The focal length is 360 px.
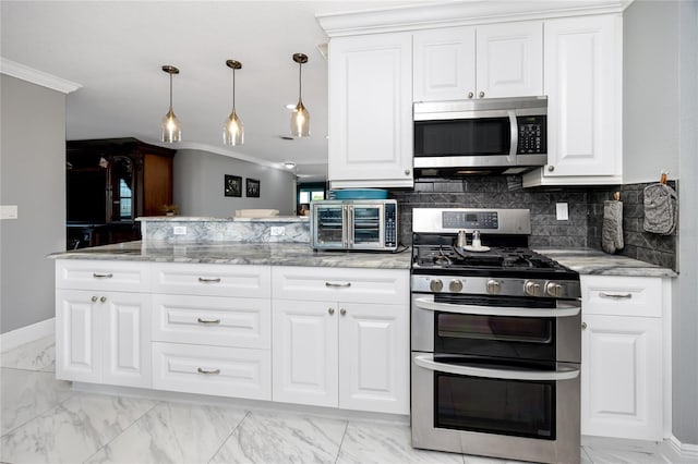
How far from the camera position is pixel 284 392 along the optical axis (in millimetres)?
1959

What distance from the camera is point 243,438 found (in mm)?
1817

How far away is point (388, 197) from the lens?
2523 mm

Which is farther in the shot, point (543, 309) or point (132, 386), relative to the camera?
point (132, 386)

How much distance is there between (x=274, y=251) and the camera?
7.52 ft

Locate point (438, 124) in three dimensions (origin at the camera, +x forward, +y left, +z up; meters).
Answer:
(2.10, -0.52, 0.62)

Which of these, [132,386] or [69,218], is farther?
[69,218]

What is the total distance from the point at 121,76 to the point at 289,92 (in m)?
1.49

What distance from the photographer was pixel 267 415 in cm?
201

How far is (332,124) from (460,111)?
2.51 feet

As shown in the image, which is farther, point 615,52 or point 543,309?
point 615,52

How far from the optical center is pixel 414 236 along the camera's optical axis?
2.44 metres

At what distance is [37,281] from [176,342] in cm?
228

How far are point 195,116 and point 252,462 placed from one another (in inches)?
163

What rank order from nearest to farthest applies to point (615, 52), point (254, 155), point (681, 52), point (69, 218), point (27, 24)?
1. point (681, 52)
2. point (615, 52)
3. point (27, 24)
4. point (69, 218)
5. point (254, 155)

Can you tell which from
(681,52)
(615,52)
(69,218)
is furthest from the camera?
(69,218)

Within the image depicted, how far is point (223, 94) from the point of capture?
3729 millimetres

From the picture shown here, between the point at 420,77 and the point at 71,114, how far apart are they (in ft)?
14.9

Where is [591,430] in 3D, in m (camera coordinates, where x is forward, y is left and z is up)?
(1.69, -1.13, -0.92)

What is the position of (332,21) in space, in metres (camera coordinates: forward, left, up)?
(2.17, 0.10, 1.26)

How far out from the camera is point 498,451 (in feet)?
5.42

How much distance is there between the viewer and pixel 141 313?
2096 mm

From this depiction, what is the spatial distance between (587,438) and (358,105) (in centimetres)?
212
